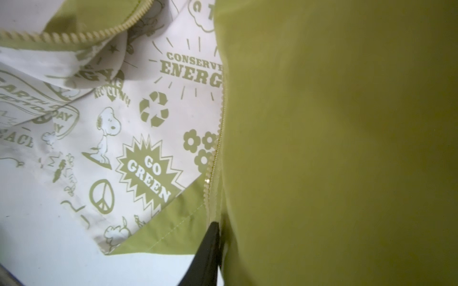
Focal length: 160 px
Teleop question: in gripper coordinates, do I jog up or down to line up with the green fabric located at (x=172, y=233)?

down

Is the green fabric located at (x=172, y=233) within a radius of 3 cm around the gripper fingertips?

no

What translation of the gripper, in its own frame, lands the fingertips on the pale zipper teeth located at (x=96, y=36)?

8.9 cm left; 9.7 cm up; 6.1 cm forward

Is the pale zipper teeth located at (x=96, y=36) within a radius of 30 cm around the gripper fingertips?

yes

